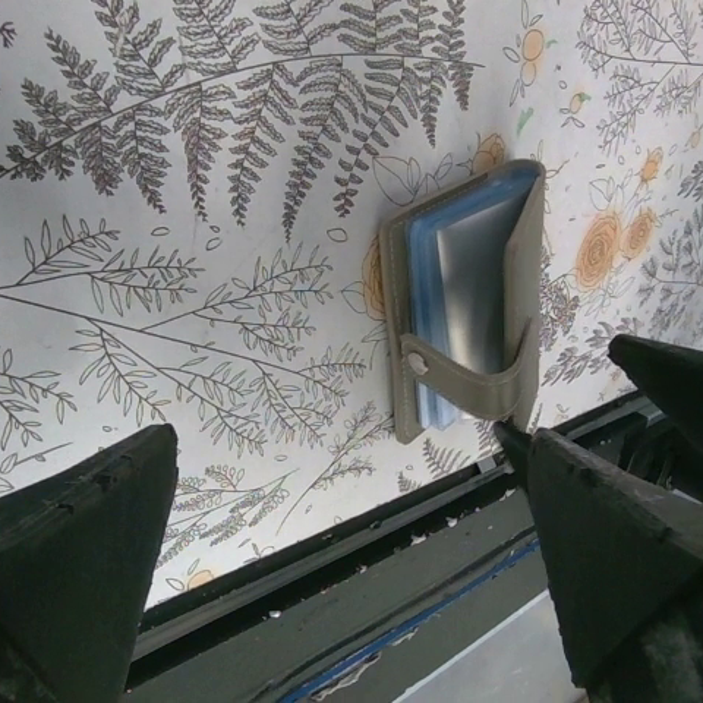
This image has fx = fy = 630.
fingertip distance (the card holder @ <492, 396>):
8 centimetres
